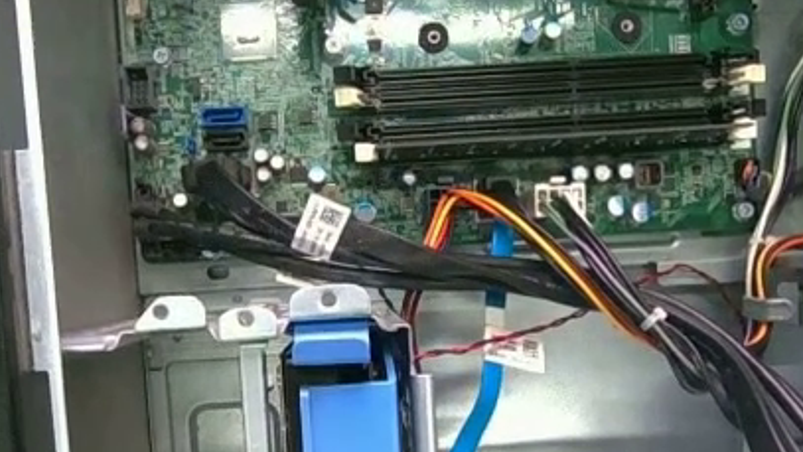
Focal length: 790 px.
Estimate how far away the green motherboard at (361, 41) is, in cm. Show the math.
Actual size ≈ 24.7 cm
Edge pixels: (121, 41), (752, 41)
Size in the image = 752 - 121 = 631 px
Depth = focal length * actual size / size in the image = 790 * 24.7 / 631 = 30.9 cm
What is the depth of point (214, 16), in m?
0.303
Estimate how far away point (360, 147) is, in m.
0.286
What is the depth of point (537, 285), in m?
0.259
